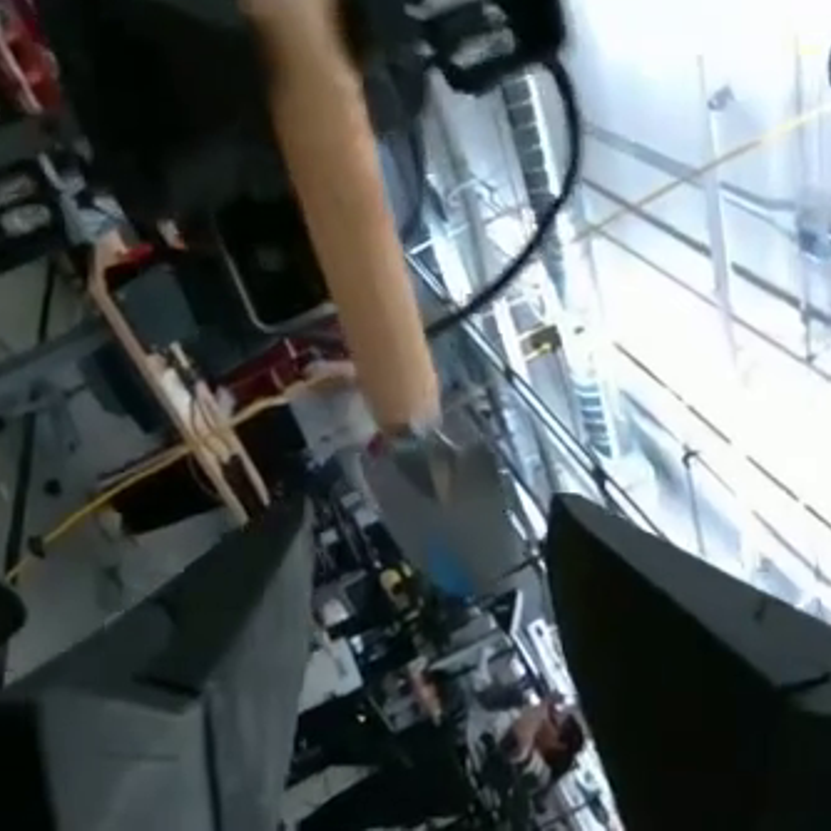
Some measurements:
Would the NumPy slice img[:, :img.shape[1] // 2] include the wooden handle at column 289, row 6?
yes

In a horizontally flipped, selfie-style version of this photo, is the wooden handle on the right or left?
right

